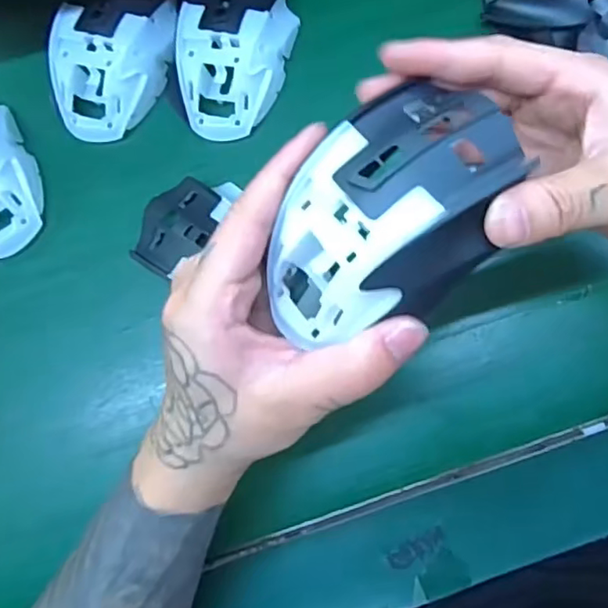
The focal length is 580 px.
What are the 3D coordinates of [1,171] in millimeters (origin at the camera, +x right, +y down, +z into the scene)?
(-176, -82, 370)

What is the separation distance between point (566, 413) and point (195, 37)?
1.022ft

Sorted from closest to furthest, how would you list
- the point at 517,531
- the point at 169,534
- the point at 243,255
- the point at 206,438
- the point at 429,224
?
the point at 429,224
the point at 243,255
the point at 206,438
the point at 169,534
the point at 517,531

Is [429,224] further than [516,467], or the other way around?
[516,467]

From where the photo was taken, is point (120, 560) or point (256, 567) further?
point (256, 567)

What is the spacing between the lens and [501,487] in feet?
1.044

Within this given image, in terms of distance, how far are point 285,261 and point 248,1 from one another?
208 millimetres

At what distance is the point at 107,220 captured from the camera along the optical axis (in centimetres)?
41.5

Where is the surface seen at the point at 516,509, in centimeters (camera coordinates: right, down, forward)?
(11.6, 10.8, 31.7)

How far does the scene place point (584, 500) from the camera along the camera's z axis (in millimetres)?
312

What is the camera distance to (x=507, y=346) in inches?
12.88

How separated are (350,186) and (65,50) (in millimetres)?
255

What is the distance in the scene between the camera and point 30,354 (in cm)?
56.2

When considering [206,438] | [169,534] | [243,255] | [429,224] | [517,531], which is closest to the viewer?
[429,224]

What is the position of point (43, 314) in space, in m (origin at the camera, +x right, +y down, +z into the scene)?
(-0.224, 0.003, 0.565)

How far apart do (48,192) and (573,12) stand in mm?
350

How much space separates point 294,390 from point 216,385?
0.029m

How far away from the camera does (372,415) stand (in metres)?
0.343

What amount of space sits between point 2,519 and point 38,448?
0.056 m

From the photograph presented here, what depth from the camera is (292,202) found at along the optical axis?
0.711 ft

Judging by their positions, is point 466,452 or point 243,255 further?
point 466,452

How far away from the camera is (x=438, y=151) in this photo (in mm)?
195

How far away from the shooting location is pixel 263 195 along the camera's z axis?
0.695 ft
